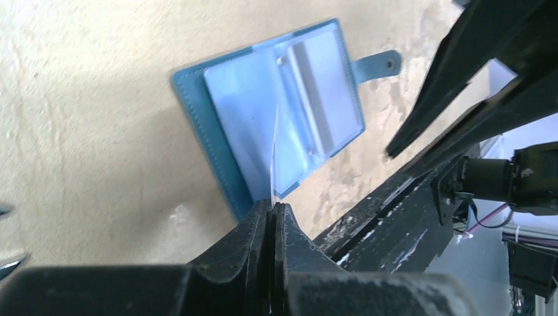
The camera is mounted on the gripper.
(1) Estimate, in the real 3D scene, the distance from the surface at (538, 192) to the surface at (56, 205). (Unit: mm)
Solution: 485 millimetres.
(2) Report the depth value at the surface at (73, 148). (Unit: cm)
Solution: 13.7 centimetres.
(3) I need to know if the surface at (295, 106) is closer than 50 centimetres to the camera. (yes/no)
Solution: Yes.
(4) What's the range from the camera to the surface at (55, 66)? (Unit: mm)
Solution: 131 millimetres.
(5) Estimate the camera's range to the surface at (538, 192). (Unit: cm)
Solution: 36.5 centimetres.
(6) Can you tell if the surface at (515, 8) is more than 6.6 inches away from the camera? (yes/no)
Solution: No.
